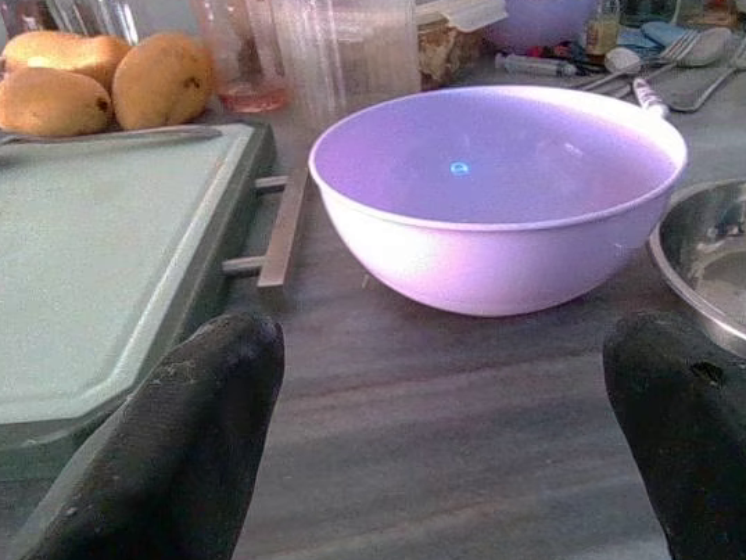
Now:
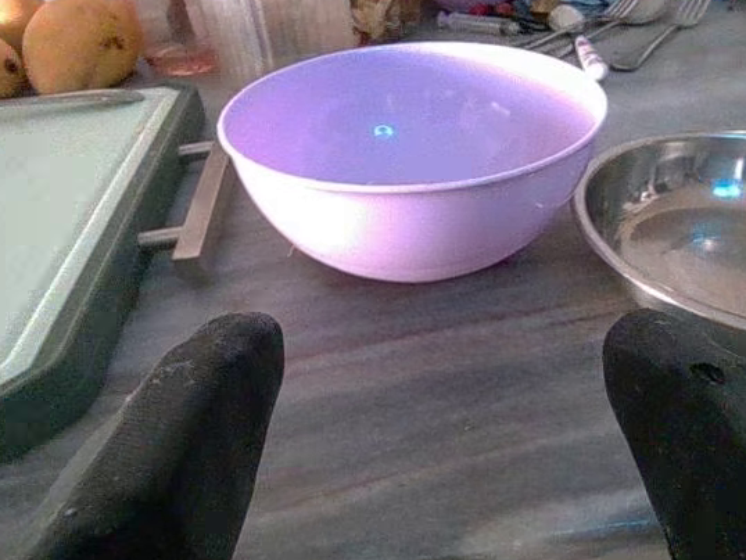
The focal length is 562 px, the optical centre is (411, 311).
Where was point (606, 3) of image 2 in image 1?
[662, 46]
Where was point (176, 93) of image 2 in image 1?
[251, 130]
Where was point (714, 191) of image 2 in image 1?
out of view
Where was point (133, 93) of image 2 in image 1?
[211, 129]
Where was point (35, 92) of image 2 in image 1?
[121, 127]
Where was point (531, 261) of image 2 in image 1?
[604, 298]
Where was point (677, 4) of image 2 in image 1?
[734, 47]
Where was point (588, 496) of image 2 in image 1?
hidden
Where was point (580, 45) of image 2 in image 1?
[638, 86]
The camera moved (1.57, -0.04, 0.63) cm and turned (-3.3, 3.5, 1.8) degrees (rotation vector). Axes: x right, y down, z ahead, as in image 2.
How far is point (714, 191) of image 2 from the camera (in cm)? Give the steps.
Match in image 1: out of view, so can't triangulate
Estimated depth ≈ 23.8 cm
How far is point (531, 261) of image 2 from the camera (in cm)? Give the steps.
Match in image 1: (604, 298)
Lens distortion: small
Without the rotation = (604, 298) rotated by (3.3, -3.5, -1.8) degrees = (566, 261)
Parallax in x = 566 - 531 = 35 px
Pixels from centre = 566 - 411 = 155 px
Depth = (focal length * move right - pixels from centre * move ahead) / parallax = (562 * 1.57 - 155 * 0.63) / 35 = (882.34 - 97.65) / 35 = 784.69 / 35 = 22.4 cm
